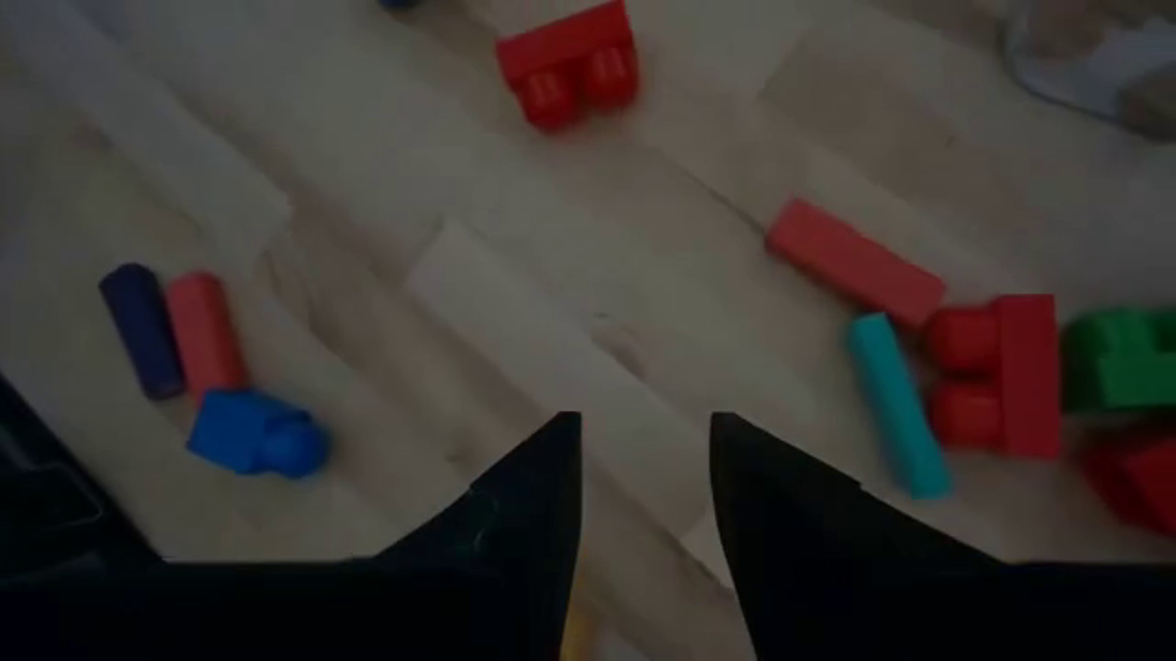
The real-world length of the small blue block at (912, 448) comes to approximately 7.6 cm.
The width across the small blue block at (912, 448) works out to 1.8 cm.
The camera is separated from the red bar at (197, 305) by 32.0 cm.
